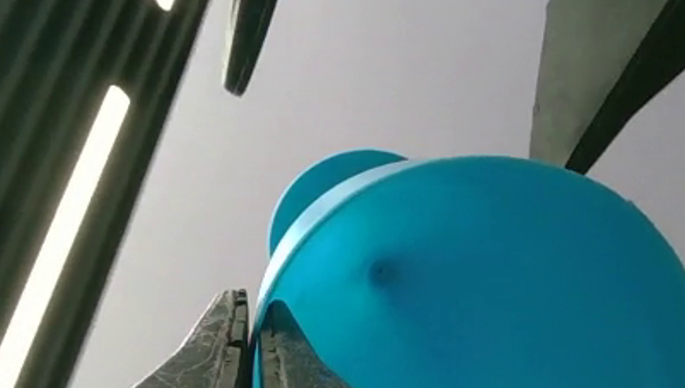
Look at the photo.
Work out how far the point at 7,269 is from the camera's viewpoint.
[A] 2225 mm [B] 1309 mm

[A]

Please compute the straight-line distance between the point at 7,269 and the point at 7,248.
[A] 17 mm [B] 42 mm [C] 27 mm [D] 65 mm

[D]

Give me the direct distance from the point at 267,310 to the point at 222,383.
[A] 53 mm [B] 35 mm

[B]

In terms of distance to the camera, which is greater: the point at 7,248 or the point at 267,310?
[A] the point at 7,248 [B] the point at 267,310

[A]

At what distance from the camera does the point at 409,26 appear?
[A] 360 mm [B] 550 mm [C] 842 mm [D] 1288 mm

[C]

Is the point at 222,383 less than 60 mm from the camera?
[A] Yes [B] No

[B]

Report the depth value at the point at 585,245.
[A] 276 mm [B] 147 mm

[B]

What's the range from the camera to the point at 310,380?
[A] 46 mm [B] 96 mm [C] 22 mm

[B]

